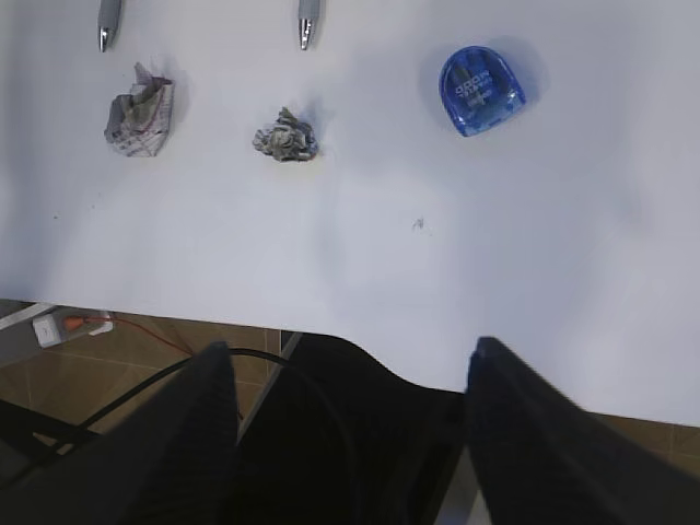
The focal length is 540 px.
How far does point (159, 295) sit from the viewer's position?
1.267ft

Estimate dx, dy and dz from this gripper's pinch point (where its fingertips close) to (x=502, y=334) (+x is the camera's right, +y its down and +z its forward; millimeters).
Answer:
(84, 25, 174)

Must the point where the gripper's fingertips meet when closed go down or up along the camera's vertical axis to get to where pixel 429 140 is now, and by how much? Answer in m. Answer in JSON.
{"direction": "up", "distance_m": 0.081}

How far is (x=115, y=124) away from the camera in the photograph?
13.71 inches

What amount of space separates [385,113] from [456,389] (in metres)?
0.164

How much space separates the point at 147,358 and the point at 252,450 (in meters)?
1.032

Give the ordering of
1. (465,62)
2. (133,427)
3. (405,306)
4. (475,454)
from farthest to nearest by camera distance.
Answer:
(405,306) → (465,62) → (475,454) → (133,427)

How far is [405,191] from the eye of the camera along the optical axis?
30.6cm

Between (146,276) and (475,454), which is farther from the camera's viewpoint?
(146,276)

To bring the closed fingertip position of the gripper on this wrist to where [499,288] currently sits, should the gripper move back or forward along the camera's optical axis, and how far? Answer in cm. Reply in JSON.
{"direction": "forward", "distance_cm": 17.1}

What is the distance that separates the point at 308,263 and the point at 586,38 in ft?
0.637

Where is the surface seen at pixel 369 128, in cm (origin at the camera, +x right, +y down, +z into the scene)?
(1.0, -6.5, 30.9)

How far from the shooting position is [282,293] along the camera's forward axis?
346mm

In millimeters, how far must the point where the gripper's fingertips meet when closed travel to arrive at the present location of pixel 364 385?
553

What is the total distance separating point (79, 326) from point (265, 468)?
1.131m

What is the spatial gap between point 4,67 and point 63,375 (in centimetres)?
157.0

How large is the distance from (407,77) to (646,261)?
0.155 m

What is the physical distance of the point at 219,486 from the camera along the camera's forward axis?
0.106 metres

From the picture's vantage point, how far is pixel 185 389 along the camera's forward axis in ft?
0.308

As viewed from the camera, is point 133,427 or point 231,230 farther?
point 231,230

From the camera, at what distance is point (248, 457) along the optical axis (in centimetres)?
64.4

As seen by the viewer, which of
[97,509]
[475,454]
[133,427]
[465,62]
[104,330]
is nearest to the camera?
[97,509]

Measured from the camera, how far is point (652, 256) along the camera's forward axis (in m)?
0.262

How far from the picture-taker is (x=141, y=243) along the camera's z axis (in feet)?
1.266

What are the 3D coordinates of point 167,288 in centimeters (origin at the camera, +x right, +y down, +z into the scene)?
(-13.0, 3.3, 38.2)

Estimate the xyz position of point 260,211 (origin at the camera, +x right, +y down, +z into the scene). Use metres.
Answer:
(-0.058, -0.019, 0.344)
